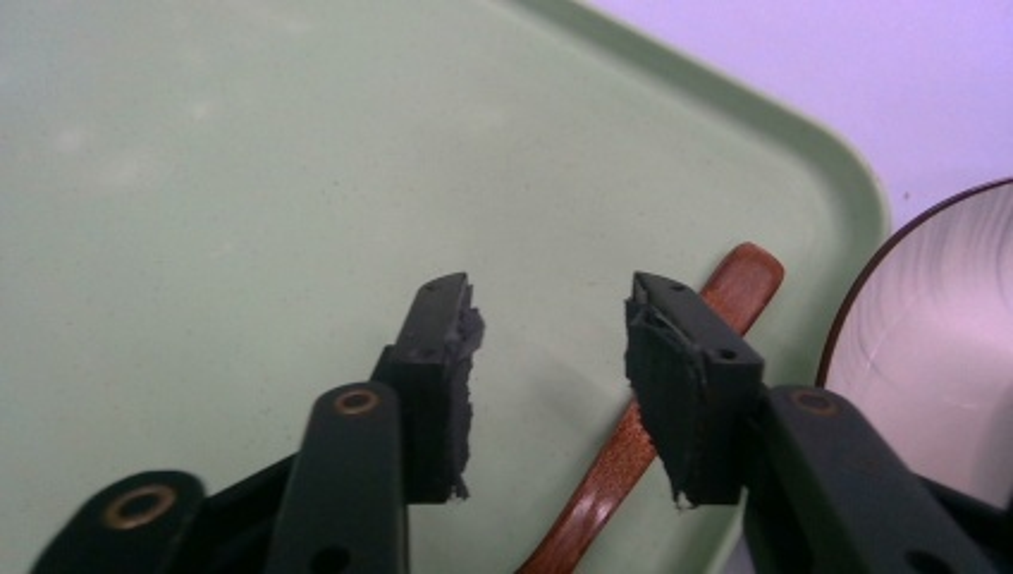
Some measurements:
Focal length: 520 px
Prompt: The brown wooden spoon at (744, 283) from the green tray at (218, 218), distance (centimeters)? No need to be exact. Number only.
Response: 16

